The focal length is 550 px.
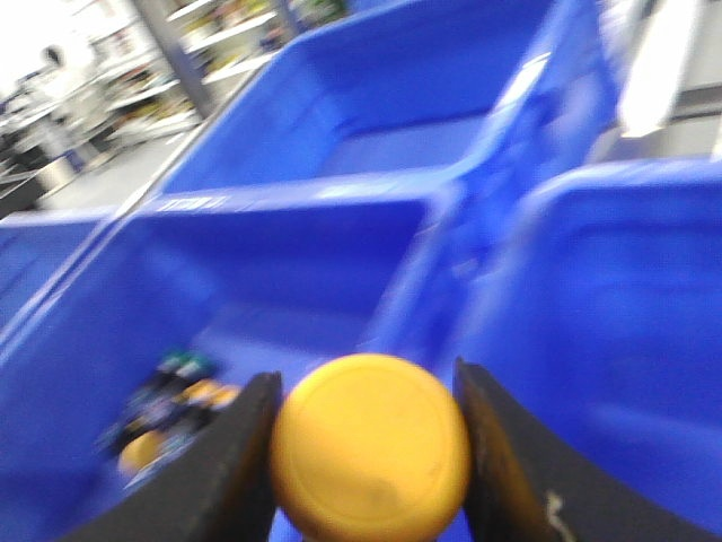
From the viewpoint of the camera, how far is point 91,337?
1.905ft

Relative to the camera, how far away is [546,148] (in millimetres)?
437

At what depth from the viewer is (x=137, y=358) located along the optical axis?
618 millimetres

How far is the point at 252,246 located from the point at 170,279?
0.16 metres

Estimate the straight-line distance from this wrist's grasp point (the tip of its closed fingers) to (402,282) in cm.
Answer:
20.1

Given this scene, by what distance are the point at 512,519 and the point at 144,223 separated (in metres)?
0.59

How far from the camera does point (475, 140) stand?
2.212 feet

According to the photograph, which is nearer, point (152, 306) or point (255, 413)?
point (255, 413)

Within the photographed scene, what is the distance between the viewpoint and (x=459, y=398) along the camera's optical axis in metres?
0.11

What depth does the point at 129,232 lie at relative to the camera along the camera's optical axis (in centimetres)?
60.9

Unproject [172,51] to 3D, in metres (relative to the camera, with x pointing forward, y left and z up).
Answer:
(1.190, 0.394, 0.439)

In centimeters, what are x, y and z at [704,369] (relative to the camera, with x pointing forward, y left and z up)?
(36.0, -22.3, -7.2)

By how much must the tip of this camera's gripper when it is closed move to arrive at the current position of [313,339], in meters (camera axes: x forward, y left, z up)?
(0.453, 0.049, -0.051)

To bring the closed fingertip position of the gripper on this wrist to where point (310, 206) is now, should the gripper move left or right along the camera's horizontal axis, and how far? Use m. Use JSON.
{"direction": "left", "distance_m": 0.040}

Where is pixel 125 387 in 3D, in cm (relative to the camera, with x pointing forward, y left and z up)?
(60.9, 25.2, -14.1)

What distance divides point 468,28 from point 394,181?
0.32 meters

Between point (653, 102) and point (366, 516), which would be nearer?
point (366, 516)

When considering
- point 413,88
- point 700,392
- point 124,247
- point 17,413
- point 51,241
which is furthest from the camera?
point 51,241

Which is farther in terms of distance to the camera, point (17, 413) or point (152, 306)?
point (152, 306)

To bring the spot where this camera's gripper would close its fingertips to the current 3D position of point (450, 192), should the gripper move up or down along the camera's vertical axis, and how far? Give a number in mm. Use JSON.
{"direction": "up", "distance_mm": 73}

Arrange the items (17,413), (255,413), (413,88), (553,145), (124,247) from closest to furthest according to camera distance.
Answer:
(255,413) < (553,145) < (17,413) < (124,247) < (413,88)

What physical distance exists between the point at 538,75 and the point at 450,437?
14.50 inches

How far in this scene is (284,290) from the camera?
587mm

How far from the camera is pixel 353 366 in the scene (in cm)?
10.8

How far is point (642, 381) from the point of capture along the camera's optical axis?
0.37 m

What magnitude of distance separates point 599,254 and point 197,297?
483 mm

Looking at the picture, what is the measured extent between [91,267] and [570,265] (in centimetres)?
47.4
